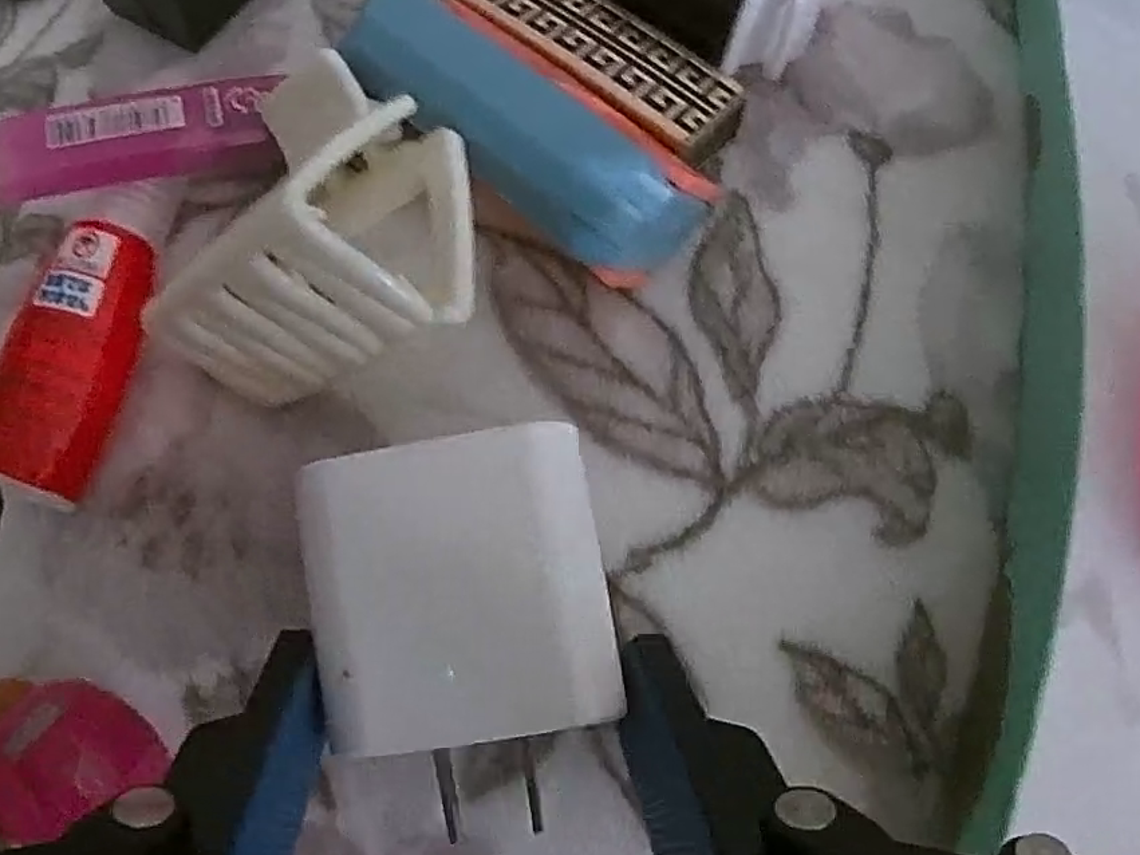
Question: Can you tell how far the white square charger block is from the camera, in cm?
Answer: 10.7cm

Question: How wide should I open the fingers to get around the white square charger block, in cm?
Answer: 4.0cm

